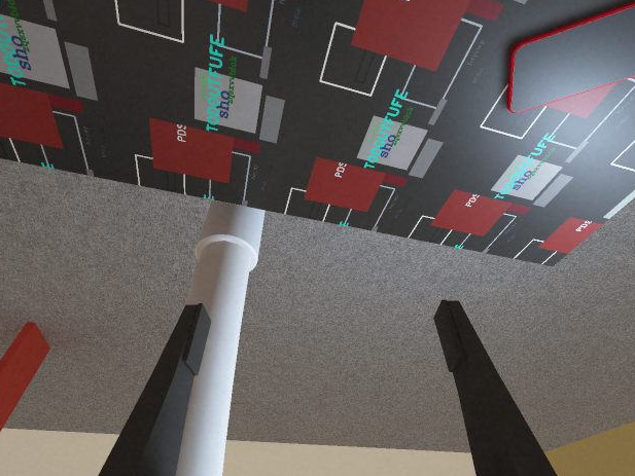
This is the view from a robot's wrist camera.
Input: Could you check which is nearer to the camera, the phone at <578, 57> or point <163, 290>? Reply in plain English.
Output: Looks like the phone at <578, 57>.
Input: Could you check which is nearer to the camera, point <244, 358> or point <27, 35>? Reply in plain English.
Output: Looks like point <27, 35>.
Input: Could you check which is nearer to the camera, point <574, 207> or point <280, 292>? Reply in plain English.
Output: Looks like point <574, 207>.
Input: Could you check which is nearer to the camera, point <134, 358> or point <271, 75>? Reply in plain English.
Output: Looks like point <271, 75>.
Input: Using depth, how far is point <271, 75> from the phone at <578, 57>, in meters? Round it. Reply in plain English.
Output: Estimated: 0.29 metres.
